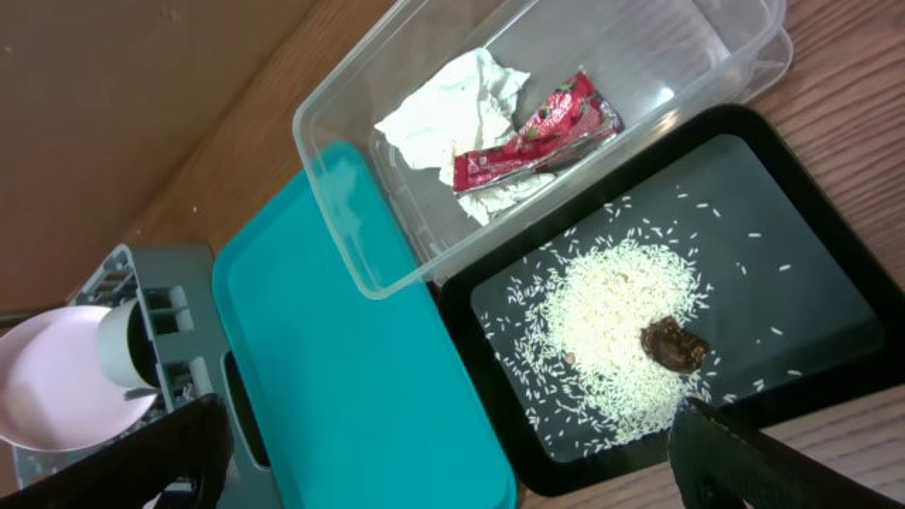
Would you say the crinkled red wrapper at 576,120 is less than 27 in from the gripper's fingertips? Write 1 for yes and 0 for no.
1
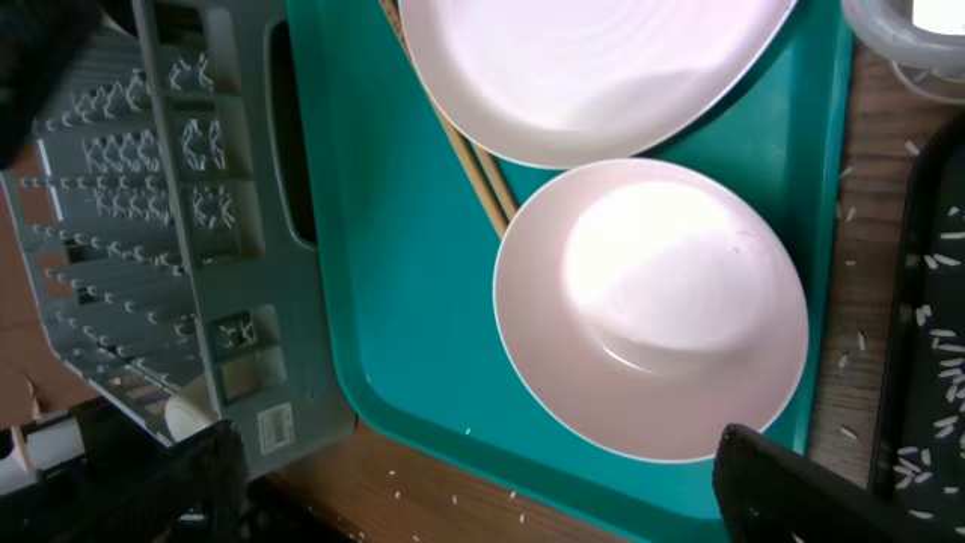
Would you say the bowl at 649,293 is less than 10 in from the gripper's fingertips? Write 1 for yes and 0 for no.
1
